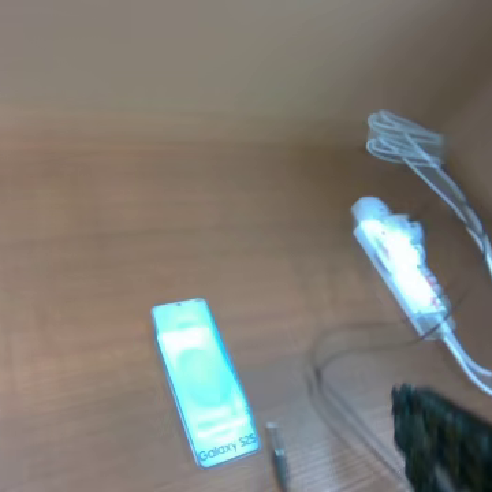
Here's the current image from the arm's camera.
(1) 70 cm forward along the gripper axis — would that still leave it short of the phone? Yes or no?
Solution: no
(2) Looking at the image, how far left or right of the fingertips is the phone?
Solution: 0.4 cm to the right
